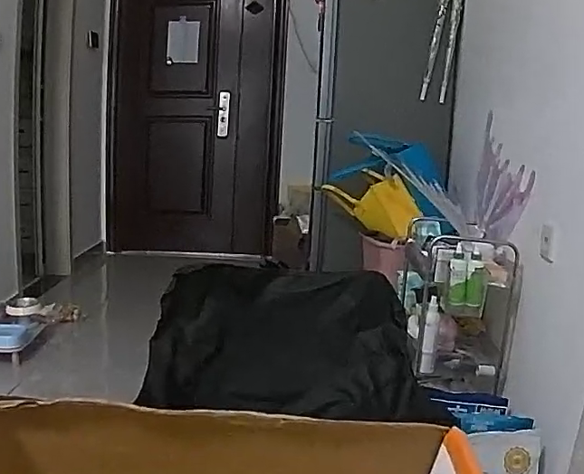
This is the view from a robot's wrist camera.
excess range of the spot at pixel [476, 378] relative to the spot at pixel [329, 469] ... 1.5 m.
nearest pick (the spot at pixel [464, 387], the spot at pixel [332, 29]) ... The spot at pixel [464, 387].
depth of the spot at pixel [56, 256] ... 3.7 m.
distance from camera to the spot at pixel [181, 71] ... 4.4 m.
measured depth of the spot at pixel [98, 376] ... 2.4 m.
